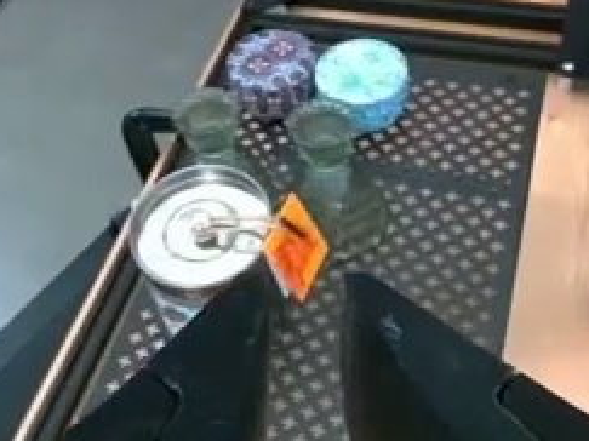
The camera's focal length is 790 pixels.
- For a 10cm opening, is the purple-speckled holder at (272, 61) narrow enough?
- yes
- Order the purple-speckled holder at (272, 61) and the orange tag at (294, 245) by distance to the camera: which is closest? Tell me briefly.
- The orange tag.
